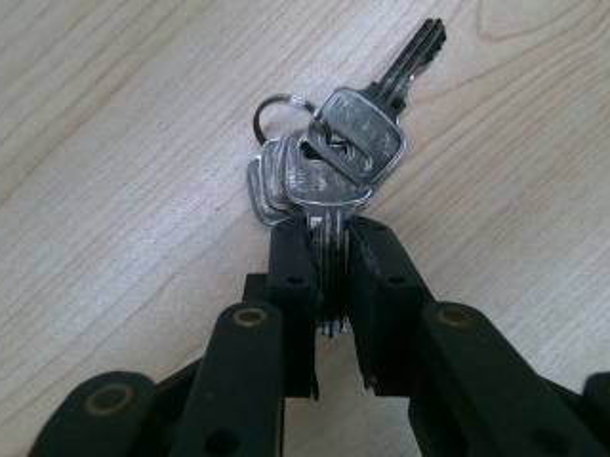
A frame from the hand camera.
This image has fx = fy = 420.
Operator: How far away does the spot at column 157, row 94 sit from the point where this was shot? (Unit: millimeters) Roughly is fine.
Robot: 112 mm
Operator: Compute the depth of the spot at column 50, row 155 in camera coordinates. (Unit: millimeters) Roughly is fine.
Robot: 111 mm
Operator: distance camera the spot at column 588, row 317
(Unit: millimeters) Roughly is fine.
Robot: 115 mm
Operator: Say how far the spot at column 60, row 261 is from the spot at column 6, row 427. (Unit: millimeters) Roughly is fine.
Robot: 49 mm
